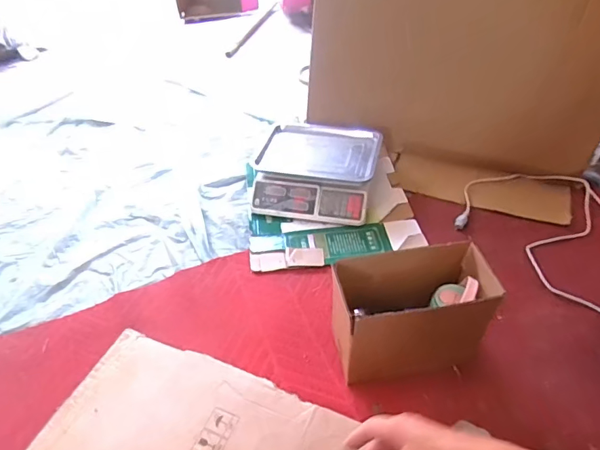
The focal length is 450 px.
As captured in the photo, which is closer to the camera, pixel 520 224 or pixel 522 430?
pixel 522 430

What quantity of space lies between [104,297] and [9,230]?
1.557ft

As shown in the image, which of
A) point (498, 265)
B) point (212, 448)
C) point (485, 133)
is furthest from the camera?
point (485, 133)

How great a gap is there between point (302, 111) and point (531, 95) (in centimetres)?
76.1

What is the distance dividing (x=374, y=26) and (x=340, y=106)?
26.1 centimetres

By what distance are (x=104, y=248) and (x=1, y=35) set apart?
1656mm

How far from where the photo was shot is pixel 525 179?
137.2 cm

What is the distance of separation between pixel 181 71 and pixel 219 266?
56.72 inches

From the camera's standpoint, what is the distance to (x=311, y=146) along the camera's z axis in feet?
4.491

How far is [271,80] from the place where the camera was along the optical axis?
1996 millimetres

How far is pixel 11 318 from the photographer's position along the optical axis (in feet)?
3.527

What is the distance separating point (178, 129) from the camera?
173.8 cm

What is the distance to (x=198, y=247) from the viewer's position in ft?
3.991

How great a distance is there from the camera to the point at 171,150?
1.591 m

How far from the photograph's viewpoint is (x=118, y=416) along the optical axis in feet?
2.829

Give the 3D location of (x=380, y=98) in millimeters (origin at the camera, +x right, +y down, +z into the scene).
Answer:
(266, -418, 1522)

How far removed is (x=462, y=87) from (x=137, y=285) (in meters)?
1.118

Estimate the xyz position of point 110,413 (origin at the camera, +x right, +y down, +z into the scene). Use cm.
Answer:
(-38.1, 37.7, 86.9)

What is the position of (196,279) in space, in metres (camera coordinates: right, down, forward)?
(-0.266, 0.140, 1.131)

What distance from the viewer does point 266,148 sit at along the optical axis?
1.360 m

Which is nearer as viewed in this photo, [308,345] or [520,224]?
[308,345]

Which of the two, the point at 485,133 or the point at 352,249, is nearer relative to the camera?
the point at 352,249

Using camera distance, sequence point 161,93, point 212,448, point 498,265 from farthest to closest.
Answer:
point 161,93
point 498,265
point 212,448
